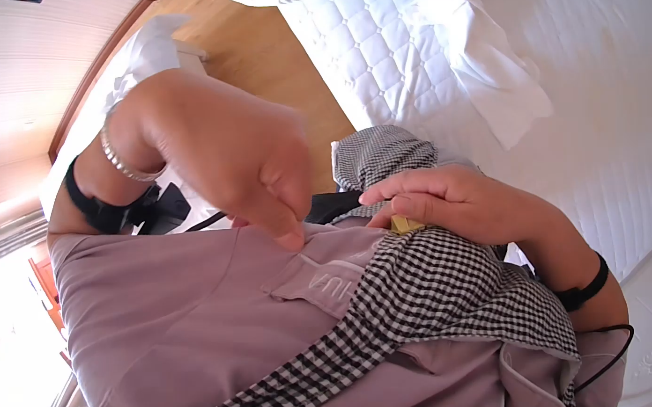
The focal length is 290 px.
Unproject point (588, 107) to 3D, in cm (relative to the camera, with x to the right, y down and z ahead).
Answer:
(79.4, -25.6, 55.5)

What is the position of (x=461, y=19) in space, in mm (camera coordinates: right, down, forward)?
(309, -413, 502)

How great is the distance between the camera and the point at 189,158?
13.0cm

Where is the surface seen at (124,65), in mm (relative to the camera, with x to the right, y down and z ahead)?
(-754, -461, 766)

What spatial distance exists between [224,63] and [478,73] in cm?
123.9

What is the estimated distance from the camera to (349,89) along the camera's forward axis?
0.66 metres

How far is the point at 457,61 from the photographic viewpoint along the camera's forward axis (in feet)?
1.92

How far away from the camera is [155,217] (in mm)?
216

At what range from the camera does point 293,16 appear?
0.58m

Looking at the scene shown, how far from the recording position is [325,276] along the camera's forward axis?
16.5 cm

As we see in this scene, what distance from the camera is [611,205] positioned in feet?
2.11

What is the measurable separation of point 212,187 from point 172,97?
0.05m

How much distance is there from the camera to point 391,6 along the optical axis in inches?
21.68

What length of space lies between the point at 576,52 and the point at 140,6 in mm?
2121

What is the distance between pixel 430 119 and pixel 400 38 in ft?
0.72

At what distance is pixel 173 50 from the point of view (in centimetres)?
84.8

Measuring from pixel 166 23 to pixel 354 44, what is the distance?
808 mm
